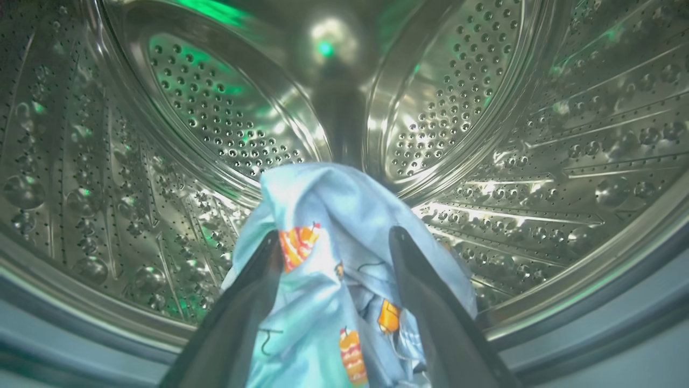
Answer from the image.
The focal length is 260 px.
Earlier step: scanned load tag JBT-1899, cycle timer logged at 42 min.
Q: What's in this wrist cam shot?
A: Two dark gripper fingers are at a light blue printed fabric item inside a shiny perforated metal drum, like a washing machine's.
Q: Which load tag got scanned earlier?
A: The load tag was JBT-1899.
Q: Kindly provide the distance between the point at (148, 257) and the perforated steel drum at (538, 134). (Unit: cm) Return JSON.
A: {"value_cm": 45.7}
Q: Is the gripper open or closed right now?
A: It's open, with a clear gap between the two fingers.
